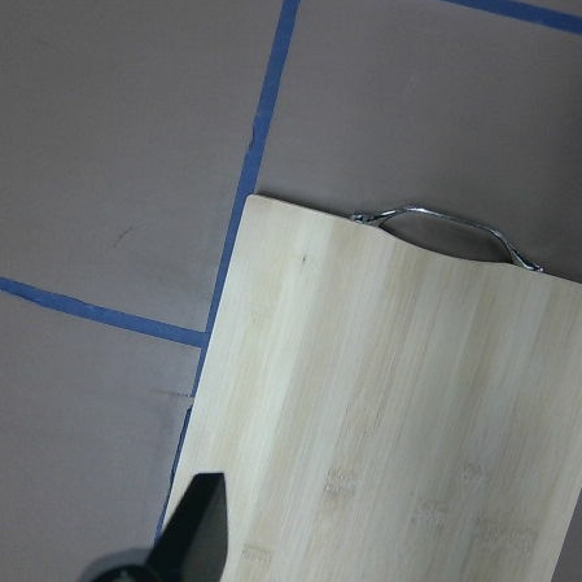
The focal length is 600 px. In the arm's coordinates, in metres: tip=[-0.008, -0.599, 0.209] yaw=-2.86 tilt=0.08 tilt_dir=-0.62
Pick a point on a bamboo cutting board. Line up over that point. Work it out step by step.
Bamboo cutting board: at (401, 406)
Going straight down, the gripper lands at: (397, 352)
Offset right in the image ~ 0.001 m
Offset up in the image ~ -0.033 m
Image right, in the arm's axes = (cos(yaw), sin(yaw)) = (cos(-2.86), sin(-2.86)) = (-0.961, -0.278)
Image up, in the arm's axes = (-sin(yaw), cos(yaw)) = (0.278, -0.961)
Move = offset right * image right + offset up * image up = 0.001 * (-0.961, -0.278) + (-0.033) * (0.278, -0.961) = (-0.010, 0.031) m
Target = tip + move = (-0.008, -0.599) + (-0.010, 0.031) = (-0.018, -0.568) m
Length of the move = sqrt((-0.010)**2 + 0.031**2) = 0.033 m
Lined up before the move (within 0.02 m)? 0.033 >= 0.02, so no
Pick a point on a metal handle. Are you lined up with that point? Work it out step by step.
Metal handle: at (363, 218)
Going straight down, the gripper lands at: (397, 352)
Offset right in the image ~ -0.019 m
Offset up in the image ~ 0.081 m
Image right, in the arm's axes = (cos(yaw), sin(yaw)) = (cos(-2.86), sin(-2.86)) = (-0.961, -0.278)
Image up, in the arm's axes = (-sin(yaw), cos(yaw)) = (0.278, -0.961)
Move = offset right * image right + offset up * image up = -0.019 * (-0.961, -0.278) + 0.081 * (0.278, -0.961) = (0.041, -0.073) m
Target = tip + move = (-0.008, -0.599) + (0.041, -0.073) = (0.033, -0.672) m
Length of the move = sqrt(0.041**2 + (-0.073)**2) = 0.084 m
Lined up (within 0.02 m)? 0.084 >= 0.02, so no
